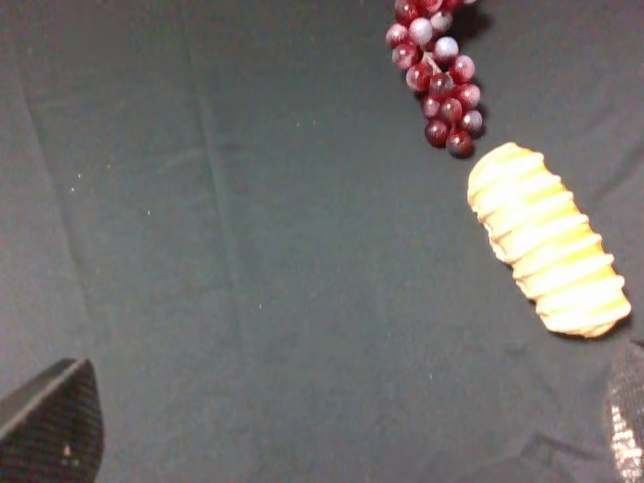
The estimated depth of point (618, 176) from the camera is 46.9 cm.
Looking at point (38, 105) and point (429, 418), the one further back is point (38, 105).
Taking depth into account, point (618, 176) and point (38, 105) are 45.3 cm apart.
